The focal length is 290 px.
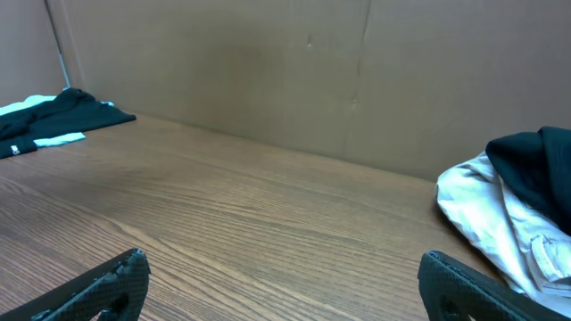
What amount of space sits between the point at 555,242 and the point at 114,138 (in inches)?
30.24

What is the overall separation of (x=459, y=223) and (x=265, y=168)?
341 mm

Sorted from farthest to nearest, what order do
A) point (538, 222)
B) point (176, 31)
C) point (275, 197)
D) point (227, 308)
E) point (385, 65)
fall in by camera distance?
point (176, 31)
point (385, 65)
point (275, 197)
point (538, 222)
point (227, 308)

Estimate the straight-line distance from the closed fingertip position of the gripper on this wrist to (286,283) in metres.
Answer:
0.26

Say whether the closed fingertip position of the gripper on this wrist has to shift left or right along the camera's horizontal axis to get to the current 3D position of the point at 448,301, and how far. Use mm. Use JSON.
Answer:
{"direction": "right", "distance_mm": 46}

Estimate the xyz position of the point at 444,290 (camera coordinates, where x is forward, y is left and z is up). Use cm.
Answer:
(8.1, -4.5, -3.7)

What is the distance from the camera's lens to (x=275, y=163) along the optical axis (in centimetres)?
60.5

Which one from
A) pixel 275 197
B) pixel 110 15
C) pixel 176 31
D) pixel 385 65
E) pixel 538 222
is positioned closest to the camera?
pixel 538 222

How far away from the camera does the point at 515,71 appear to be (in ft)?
1.53

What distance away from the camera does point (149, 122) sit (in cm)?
76.9

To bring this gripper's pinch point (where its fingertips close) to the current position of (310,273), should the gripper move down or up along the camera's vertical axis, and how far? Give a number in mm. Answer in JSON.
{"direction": "down", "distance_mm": 101}

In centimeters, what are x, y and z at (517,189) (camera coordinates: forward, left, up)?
(36.2, -29.7, -3.8)

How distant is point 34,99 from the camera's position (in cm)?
81.1

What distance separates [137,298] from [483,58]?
57.8 centimetres

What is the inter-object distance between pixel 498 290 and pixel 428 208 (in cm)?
48.0

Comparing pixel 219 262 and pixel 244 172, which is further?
pixel 244 172

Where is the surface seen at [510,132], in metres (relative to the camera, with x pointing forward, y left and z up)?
(0.506, -0.402, 0.047)

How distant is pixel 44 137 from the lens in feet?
1.99

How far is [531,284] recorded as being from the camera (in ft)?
1.03

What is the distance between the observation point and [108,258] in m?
0.34

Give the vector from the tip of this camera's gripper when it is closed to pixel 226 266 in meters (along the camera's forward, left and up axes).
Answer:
(0.247, 0.067, -0.092)

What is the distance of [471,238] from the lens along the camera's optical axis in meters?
0.39

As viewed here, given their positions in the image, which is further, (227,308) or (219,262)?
(219,262)

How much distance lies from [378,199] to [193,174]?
33.9 centimetres

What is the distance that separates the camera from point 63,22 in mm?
799

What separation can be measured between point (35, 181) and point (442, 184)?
657mm

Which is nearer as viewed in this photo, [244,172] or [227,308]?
[227,308]
